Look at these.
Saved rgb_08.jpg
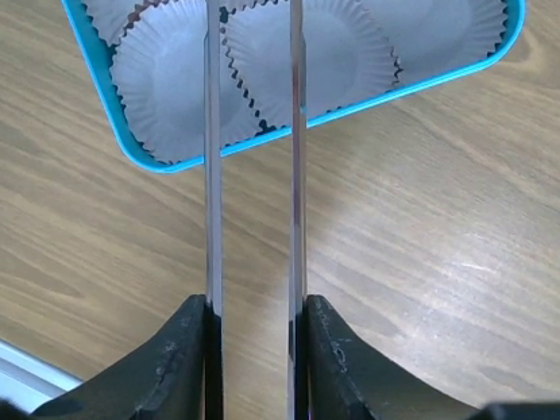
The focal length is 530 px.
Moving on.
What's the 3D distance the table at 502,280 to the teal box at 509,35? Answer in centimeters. 14.2 cm.
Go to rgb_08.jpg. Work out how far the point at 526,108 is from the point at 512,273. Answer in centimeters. 9.2 cm.
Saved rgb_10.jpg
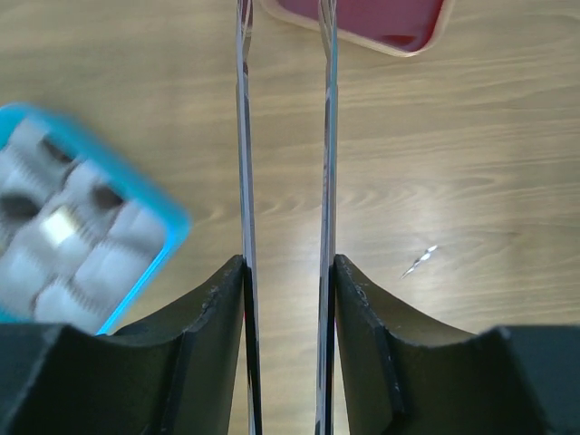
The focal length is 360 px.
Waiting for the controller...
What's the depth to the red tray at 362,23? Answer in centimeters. 33.2 cm.
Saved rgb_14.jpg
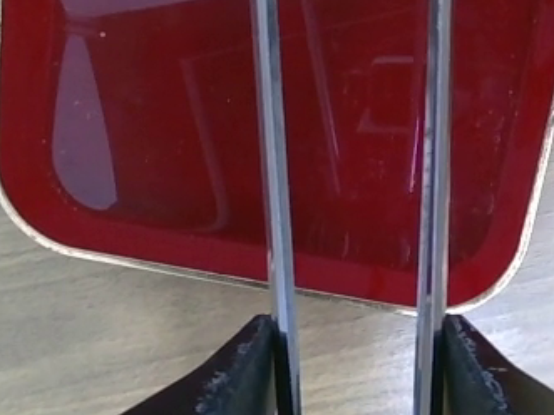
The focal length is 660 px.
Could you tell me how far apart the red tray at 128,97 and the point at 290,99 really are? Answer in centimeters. 5.3 cm.
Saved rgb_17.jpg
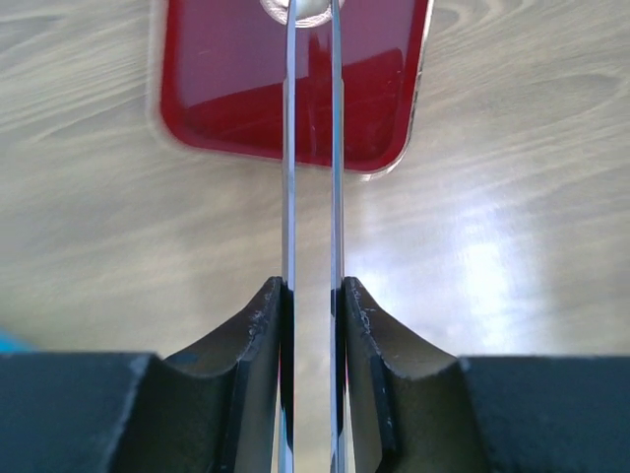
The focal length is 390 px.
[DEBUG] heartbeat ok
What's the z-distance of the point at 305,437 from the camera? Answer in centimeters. 30.8 cm.
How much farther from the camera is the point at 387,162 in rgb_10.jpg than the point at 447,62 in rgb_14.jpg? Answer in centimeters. 15.5 cm.
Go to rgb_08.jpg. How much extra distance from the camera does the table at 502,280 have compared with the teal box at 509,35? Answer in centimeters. 7.8 cm.
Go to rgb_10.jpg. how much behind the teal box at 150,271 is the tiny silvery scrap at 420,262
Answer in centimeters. 5.3 cm.
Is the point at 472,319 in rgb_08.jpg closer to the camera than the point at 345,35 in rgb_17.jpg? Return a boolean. False
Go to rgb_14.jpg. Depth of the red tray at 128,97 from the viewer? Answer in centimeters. 22.2 cm.
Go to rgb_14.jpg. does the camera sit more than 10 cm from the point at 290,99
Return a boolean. True
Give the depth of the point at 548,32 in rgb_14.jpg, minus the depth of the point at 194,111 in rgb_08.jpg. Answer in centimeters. -9.9 cm.
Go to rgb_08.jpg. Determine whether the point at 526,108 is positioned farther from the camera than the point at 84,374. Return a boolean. False
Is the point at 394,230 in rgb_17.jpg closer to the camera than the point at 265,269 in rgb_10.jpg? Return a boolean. True
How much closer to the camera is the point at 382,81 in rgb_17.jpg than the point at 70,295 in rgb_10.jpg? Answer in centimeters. 9.6 cm.
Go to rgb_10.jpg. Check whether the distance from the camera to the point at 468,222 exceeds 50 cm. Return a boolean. False
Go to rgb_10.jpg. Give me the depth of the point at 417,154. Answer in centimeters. 35.4 cm.
